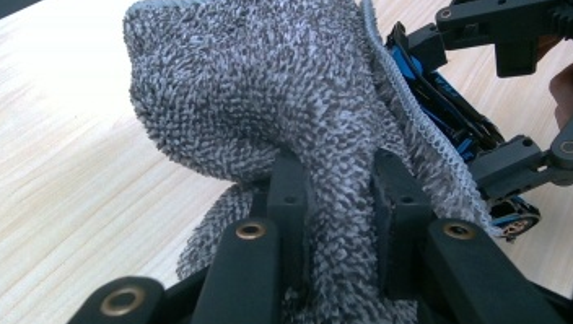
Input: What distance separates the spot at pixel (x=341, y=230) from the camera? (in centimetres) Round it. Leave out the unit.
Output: 8
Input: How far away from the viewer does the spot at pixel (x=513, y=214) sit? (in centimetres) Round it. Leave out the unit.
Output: 18
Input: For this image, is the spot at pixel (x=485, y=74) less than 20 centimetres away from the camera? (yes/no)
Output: no
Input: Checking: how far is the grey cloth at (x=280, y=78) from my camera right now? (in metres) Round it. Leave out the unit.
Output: 0.09
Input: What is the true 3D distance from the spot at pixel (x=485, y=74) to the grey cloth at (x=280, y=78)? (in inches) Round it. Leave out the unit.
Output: 13
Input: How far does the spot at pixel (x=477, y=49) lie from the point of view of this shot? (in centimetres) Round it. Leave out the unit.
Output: 35
